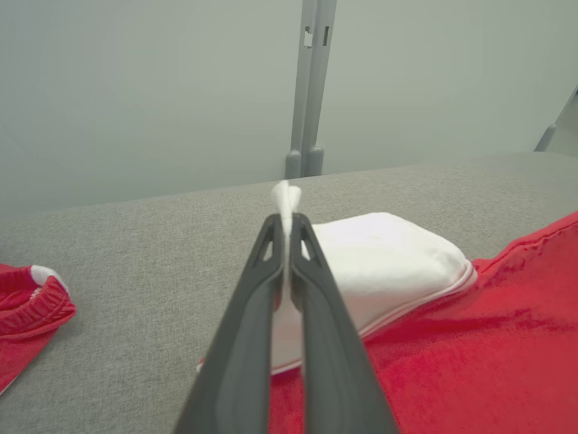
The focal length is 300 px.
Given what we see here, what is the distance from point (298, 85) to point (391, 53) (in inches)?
7.68

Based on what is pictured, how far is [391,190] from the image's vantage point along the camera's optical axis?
34.2 cm

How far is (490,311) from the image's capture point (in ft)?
0.693

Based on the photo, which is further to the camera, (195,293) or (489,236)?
(489,236)

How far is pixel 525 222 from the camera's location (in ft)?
1.058

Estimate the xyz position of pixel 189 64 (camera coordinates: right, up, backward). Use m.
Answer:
(-0.165, 0.254, -0.474)

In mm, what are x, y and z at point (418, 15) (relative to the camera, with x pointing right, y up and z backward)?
(246, 381, -542)

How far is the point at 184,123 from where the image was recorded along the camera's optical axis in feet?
1.755

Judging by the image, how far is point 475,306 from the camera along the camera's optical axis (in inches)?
8.31

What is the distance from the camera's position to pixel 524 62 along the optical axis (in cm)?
71.9

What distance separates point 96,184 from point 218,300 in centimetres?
47.8

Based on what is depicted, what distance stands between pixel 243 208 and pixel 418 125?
0.606 metres

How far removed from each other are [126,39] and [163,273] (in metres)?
0.386

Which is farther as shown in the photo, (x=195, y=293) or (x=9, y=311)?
(x=195, y=293)

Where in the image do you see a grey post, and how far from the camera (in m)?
(310, 85), 0.567 m

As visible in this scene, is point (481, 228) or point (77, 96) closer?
point (481, 228)

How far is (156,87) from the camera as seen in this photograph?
18.79 inches

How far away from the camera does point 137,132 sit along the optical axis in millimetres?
514

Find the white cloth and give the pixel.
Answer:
[286, 196]
